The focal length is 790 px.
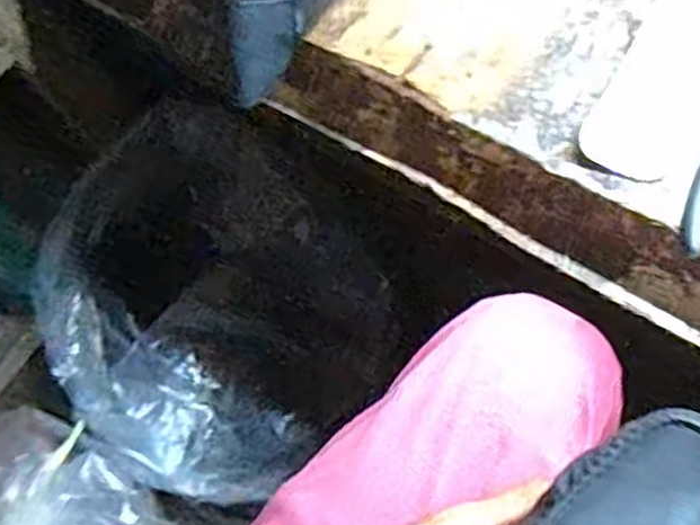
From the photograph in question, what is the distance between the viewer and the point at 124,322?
925 millimetres

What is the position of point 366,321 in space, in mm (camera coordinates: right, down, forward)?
(22, 62, 840)

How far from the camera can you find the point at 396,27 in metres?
0.51

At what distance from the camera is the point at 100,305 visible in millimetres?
922

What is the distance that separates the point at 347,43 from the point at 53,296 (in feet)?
1.74

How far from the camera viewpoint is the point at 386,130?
53.8 cm

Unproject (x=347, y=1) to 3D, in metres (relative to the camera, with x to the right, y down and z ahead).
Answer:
(0.001, -0.173, 0.528)

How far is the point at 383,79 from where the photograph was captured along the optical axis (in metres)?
0.50

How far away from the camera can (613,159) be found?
44.1 centimetres

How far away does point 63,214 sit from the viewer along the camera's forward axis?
86.9 centimetres

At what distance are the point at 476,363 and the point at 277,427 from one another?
41.2 cm

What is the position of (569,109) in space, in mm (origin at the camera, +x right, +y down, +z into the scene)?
(135, -93, 464)

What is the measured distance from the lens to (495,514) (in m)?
0.41

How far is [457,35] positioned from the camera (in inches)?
19.67

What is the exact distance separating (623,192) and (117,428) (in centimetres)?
64.0
